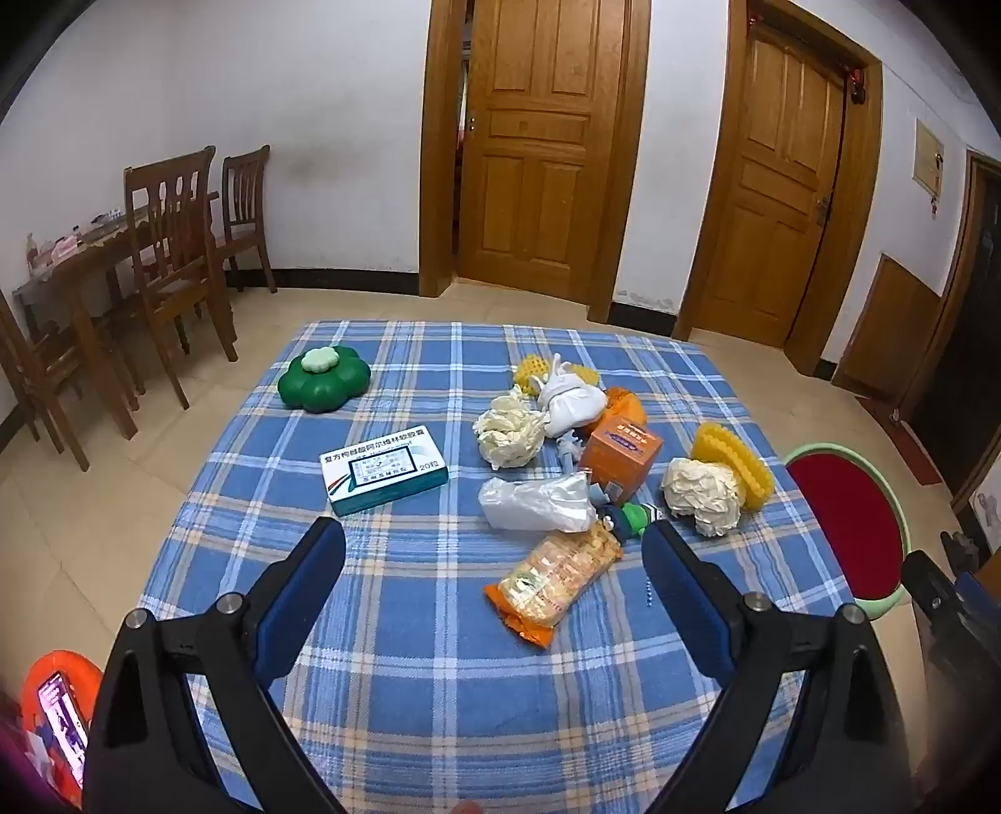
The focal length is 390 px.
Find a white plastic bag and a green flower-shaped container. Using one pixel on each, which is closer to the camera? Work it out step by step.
White plastic bag: pixel (550, 504), depth ≈ 22.6 cm
Green flower-shaped container: pixel (300, 388), depth ≈ 33.0 cm
Compare the depths: 22.6 < 33.0
Closer to the camera: white plastic bag
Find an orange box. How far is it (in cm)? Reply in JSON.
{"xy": [620, 450], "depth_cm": 25.5}
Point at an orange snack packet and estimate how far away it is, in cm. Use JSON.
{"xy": [537, 595], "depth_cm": 19.9}
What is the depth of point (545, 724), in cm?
15.4
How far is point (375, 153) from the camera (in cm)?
150.1
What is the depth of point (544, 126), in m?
1.52
